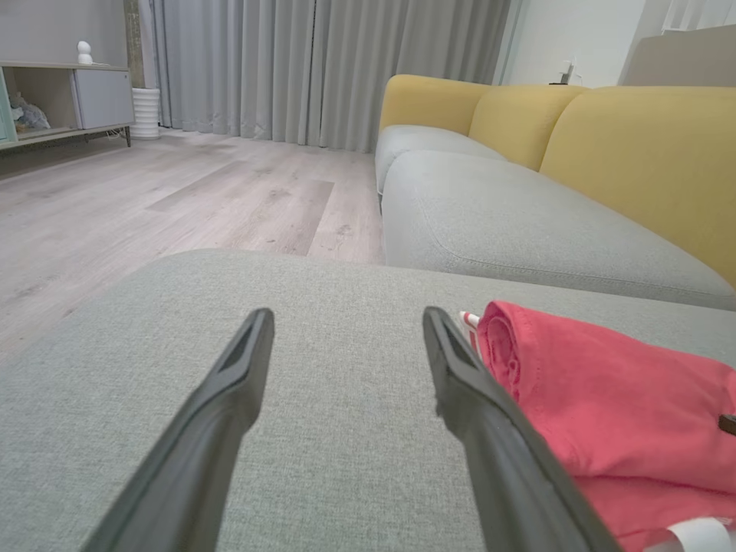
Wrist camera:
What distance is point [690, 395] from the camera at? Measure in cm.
21.2 centimeters
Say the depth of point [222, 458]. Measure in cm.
6.4 centimeters
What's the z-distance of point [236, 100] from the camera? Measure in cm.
340.8 centimeters
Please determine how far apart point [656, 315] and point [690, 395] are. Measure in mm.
221 millimeters
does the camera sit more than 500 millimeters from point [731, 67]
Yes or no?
Yes
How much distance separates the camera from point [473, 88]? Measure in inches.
102.8 inches
